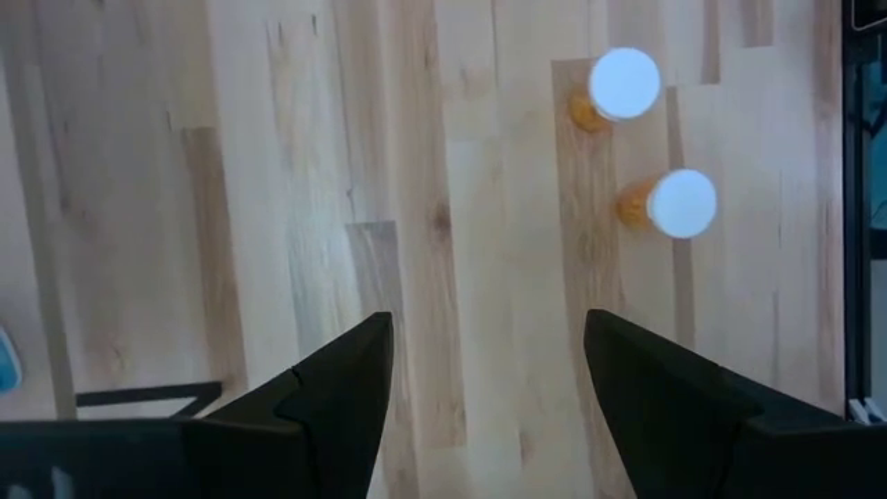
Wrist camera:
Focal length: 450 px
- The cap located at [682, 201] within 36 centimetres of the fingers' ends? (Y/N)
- Y.
